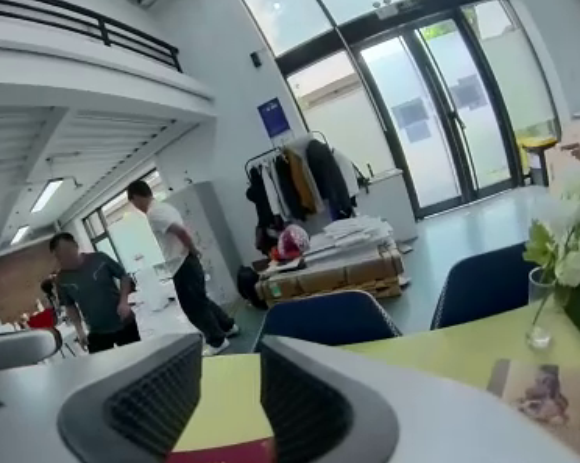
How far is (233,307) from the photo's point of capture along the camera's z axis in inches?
112.24

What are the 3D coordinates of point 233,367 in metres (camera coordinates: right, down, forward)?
(-0.140, 0.369, 0.572)

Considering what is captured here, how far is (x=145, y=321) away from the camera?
3374 mm

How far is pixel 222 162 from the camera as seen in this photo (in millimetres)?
3106

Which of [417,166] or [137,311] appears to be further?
[137,311]

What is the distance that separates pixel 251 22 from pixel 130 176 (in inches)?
131.44

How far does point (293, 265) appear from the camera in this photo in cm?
209.0

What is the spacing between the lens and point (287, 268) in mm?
2124

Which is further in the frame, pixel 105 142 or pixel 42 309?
pixel 42 309

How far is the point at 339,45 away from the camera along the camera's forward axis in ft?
8.498

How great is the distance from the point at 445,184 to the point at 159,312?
4.808 meters

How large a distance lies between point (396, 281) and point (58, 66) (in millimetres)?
2990

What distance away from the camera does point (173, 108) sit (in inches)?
84.34

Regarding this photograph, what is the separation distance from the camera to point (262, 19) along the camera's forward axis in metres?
2.625

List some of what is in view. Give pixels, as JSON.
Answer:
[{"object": "brown book", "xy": [560, 401]}]

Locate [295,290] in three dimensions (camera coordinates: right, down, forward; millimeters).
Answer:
(56, 523, 2072)

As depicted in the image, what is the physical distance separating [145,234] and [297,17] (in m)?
4.558

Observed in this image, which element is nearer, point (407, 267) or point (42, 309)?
point (407, 267)
